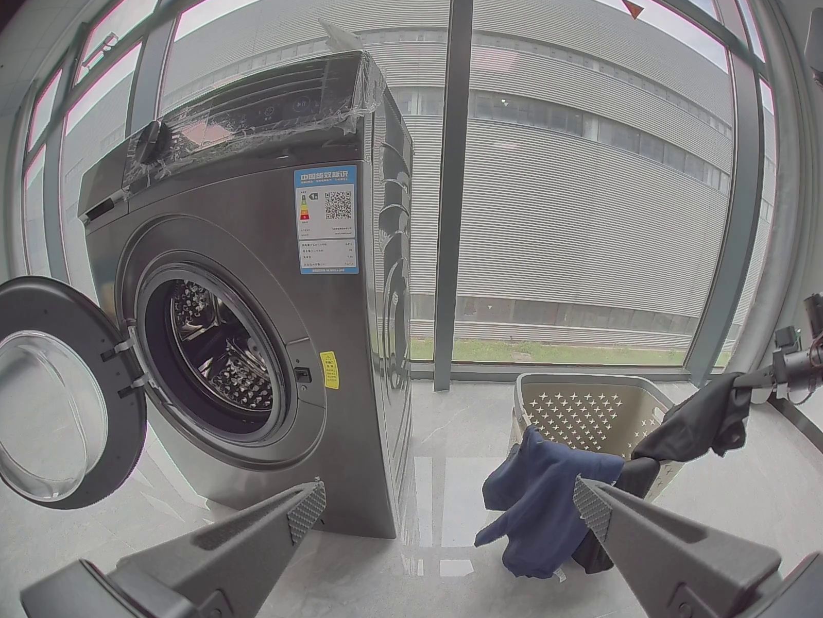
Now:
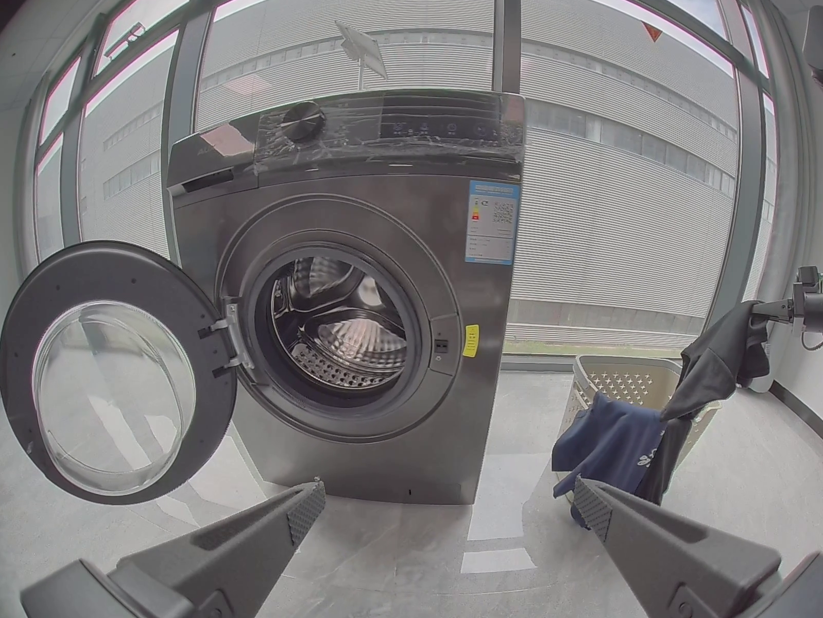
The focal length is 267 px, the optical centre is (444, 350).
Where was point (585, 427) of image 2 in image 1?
[514, 468]
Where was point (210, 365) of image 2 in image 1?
[116, 386]
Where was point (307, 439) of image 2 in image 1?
[216, 460]
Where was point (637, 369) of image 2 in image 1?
[601, 389]
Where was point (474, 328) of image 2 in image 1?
[329, 355]
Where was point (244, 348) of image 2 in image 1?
[148, 368]
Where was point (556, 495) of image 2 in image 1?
[480, 542]
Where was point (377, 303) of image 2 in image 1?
hidden
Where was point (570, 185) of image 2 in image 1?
[536, 175]
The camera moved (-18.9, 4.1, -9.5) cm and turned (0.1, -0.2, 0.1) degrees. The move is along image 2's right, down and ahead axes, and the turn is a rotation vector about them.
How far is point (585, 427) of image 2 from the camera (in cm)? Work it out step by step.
Match in image 1: (514, 468)
Lens distortion: too large to triangulate
Depth ≈ 54.5 cm
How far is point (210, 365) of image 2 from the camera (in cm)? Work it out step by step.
Match in image 1: (116, 386)
Lens distortion: too large to triangulate
Depth ≈ 38.4 cm
